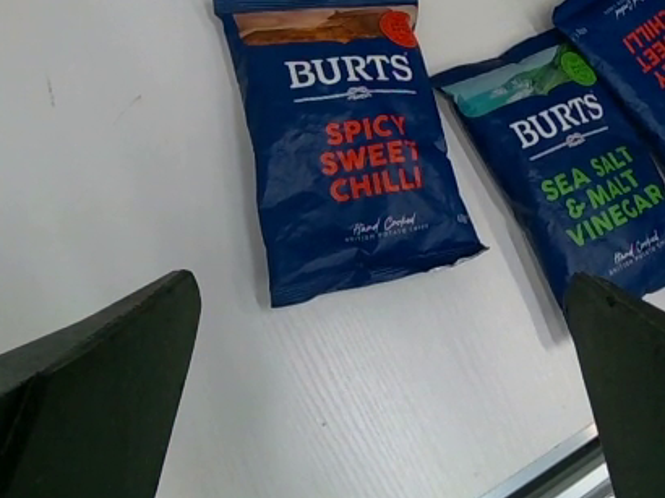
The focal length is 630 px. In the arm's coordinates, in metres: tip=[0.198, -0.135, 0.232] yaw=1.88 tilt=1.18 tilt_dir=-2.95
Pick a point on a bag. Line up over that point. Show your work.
Bag: pixel (357, 198)
Where the gripper would land: (276, 347)
Offset right in the picture: about 0.038 m
Offset up in the picture: about 0.083 m
Picture right, in the arm's axes = (cos(yaw), sin(yaw)) = (cos(1.88), sin(1.88)) = (-0.304, 0.953)
Picture up, in the arm's axes = (-sin(yaw), cos(yaw)) = (-0.953, -0.304)
Move = offset right * picture right + offset up * picture up = 0.038 * (-0.304, 0.953) + 0.083 * (-0.953, -0.304) = (-0.091, 0.011) m
New position = tip + move = (0.198, -0.135) + (-0.091, 0.011) = (0.107, -0.124) m
Distance to move = sqrt((-0.091)^2 + 0.011^2) = 0.092 m
Lined up already (within 0.02 m)? 0.092 >= 0.02, so no
